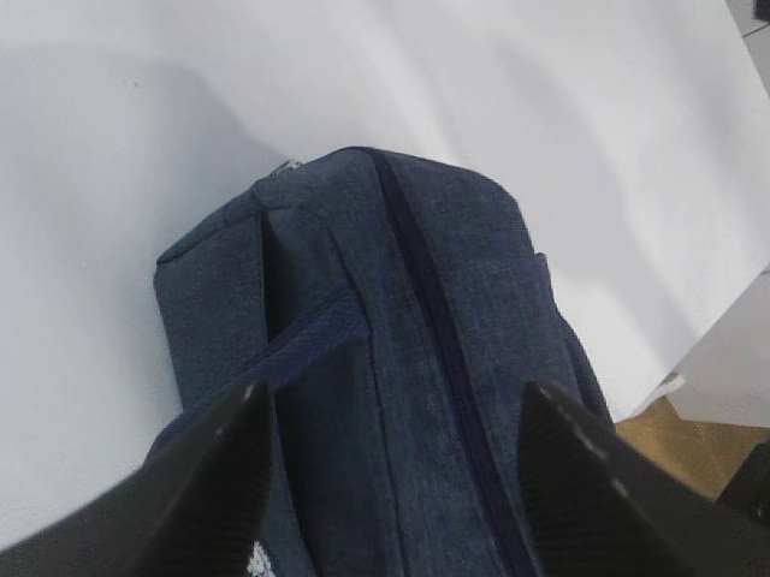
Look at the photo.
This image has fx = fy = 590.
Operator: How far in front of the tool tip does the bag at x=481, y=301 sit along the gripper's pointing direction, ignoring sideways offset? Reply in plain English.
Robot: Around 3.9 inches forward.
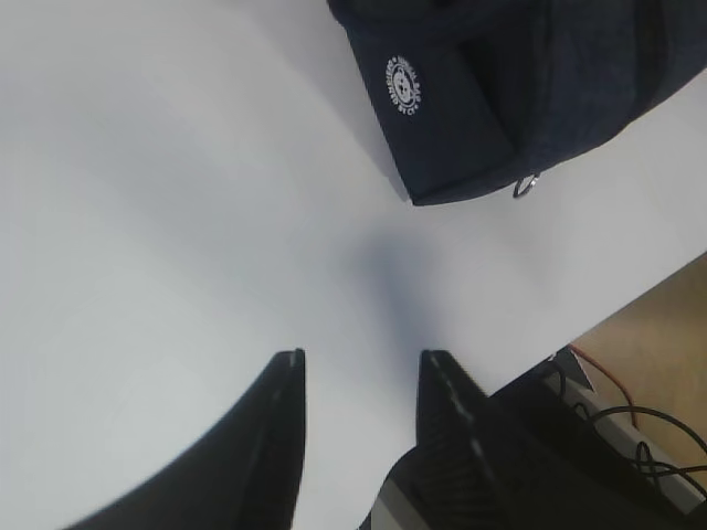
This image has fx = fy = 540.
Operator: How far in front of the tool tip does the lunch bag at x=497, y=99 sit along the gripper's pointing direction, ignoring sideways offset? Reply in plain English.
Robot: Around 6.5 inches forward.
